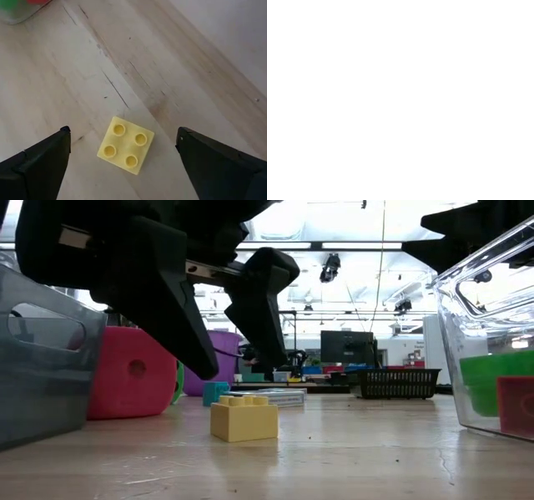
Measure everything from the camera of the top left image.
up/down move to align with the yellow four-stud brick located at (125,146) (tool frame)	2 cm down.
